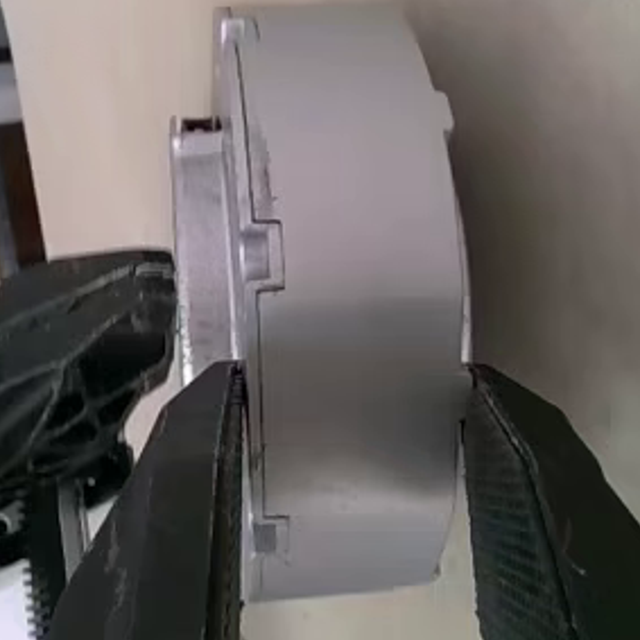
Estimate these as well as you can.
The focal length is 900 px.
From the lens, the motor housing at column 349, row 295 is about 91 millimeters away.
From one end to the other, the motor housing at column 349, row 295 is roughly 71 millimeters.
